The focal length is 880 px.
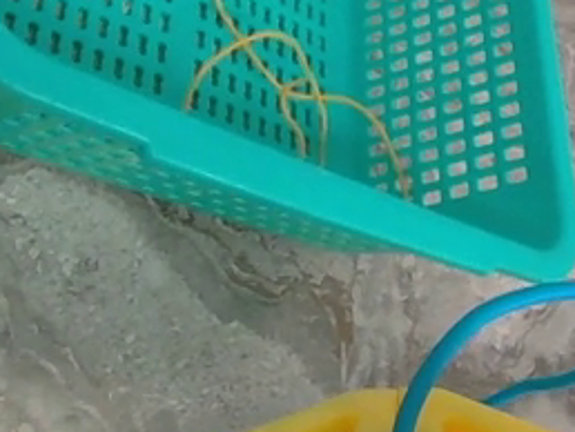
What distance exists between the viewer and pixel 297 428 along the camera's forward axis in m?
0.084

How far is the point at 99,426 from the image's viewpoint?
30.8cm

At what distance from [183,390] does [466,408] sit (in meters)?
0.257

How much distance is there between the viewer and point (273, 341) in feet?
1.201

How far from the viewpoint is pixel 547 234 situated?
34.1cm

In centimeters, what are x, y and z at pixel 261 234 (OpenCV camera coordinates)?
(-1.0, 0.7, 37.8)

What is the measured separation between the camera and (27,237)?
309 mm

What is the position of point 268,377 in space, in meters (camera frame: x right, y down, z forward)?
(-0.007, 0.063, 0.360)

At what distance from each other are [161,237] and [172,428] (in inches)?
2.75

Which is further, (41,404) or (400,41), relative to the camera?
(400,41)

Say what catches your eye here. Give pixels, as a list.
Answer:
- yellow cable [244, 36]
- blue cable [556, 290]

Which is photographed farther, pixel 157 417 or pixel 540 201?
pixel 540 201

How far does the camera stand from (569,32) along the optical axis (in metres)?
0.639

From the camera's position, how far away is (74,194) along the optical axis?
325 millimetres

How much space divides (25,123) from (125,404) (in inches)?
4.23

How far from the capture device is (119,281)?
0.327m

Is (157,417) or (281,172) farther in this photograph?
(157,417)

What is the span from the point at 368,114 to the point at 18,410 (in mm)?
199
